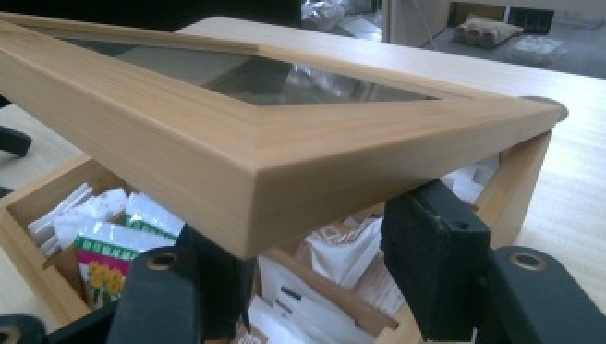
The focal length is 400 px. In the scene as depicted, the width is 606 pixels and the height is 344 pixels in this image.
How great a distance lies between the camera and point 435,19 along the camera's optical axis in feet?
6.216

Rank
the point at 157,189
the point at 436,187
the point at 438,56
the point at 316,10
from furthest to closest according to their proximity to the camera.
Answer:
the point at 316,10
the point at 438,56
the point at 436,187
the point at 157,189

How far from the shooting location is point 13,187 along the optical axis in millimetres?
364

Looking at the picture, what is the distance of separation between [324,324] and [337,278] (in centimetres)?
1.9

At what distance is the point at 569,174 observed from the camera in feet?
0.979

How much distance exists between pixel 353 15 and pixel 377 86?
206.1 cm

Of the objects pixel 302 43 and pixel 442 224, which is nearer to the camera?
pixel 442 224

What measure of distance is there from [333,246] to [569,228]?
0.174 metres

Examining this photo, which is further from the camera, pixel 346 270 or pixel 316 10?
pixel 316 10

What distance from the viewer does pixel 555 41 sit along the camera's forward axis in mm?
1800

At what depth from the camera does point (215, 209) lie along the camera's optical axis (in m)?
0.055

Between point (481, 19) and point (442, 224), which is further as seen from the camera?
point (481, 19)

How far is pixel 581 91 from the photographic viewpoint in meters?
0.384

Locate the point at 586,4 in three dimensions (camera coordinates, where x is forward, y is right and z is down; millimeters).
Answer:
(1311, 906, -536)

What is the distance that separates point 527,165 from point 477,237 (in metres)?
0.152

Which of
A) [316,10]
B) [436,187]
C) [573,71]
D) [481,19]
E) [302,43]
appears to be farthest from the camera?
[316,10]

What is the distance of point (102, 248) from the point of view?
184 mm

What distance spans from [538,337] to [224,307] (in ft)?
0.163

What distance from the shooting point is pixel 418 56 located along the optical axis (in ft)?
1.578

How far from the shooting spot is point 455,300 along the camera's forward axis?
7.5 centimetres

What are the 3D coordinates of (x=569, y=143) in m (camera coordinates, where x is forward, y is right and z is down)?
(0.327, 0.211, -0.023)

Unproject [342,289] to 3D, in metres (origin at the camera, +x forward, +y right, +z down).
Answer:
(0.156, 0.015, 0.045)

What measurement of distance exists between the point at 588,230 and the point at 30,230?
33.0 cm
